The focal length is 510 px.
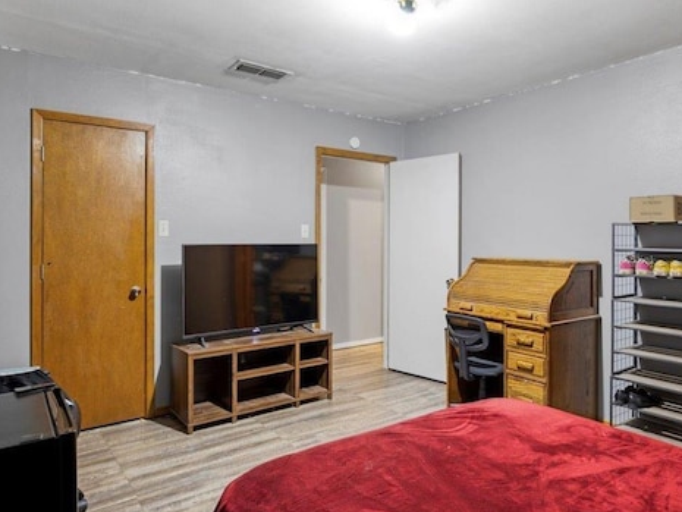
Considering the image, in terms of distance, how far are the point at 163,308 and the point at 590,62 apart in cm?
349

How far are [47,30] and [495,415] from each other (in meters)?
3.14

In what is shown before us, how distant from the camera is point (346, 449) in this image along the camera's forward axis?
1.75m

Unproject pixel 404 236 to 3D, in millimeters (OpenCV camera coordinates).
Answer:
(631, -192, 5002)

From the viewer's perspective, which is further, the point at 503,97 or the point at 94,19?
the point at 503,97

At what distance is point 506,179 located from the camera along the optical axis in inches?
163

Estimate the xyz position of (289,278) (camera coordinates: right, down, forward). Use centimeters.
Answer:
(-41, 17, 416)

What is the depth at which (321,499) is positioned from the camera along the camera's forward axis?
4.73 ft

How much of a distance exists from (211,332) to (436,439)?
7.66ft

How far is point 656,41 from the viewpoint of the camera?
2.92 m

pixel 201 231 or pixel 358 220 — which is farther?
pixel 358 220

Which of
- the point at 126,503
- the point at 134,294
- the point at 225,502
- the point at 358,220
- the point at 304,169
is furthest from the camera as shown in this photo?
the point at 358,220

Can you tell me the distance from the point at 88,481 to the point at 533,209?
3454 millimetres

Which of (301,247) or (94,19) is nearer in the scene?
(94,19)

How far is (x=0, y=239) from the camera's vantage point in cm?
329

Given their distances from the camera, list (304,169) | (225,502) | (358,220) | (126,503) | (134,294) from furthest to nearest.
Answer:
(358,220), (304,169), (134,294), (126,503), (225,502)

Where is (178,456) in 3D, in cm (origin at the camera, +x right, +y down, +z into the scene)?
(-97, 121, 317)

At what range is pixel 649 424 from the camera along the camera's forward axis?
10.3 ft

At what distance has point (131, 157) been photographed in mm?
3716

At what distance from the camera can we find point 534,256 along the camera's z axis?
12.9 feet

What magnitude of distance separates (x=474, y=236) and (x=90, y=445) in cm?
327

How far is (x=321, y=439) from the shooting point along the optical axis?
336 centimetres

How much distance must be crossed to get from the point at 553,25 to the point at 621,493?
7.82ft
